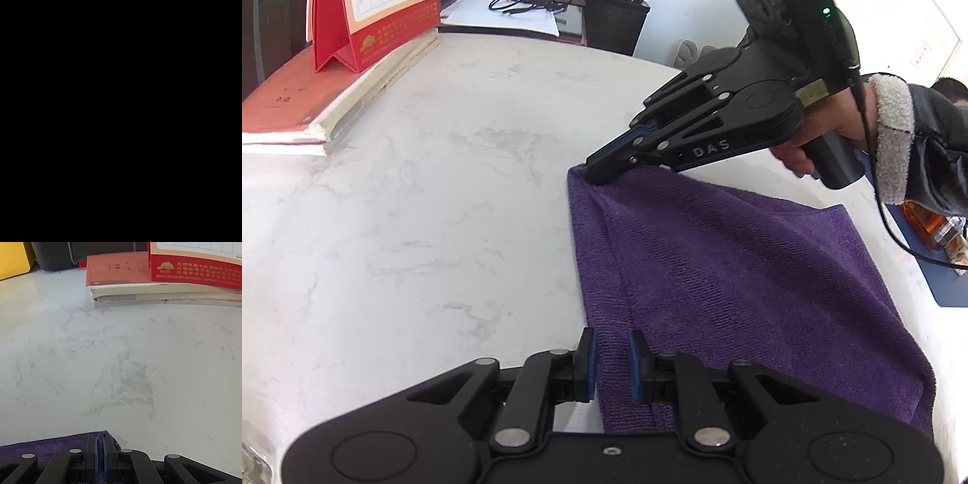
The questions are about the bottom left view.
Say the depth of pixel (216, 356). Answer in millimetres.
Estimated at 245 millimetres.
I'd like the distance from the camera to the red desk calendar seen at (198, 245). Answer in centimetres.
It's about 28.0 centimetres away.
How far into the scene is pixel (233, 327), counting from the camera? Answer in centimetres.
It's about 29.0 centimetres away.
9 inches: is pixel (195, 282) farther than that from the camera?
yes
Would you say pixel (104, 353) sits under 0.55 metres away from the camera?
yes
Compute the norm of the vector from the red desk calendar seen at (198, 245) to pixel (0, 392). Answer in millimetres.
Around 342 millimetres.
